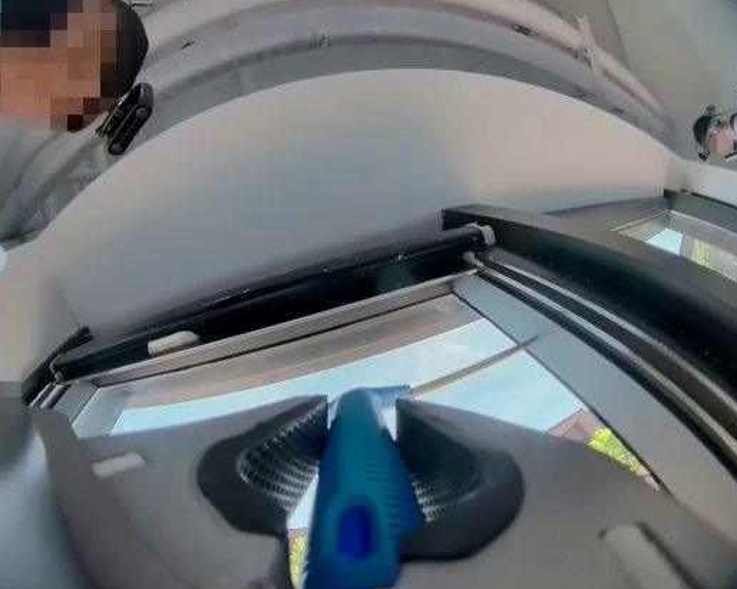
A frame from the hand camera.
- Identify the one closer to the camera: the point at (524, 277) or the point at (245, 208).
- The point at (524, 277).
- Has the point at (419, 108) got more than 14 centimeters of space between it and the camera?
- Yep.
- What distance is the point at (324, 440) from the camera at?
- 9.8 centimeters.
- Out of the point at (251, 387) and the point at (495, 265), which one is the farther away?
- The point at (251, 387).
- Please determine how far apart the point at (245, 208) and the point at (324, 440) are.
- 31.2 centimeters.
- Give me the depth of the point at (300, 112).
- 24.2 centimeters.
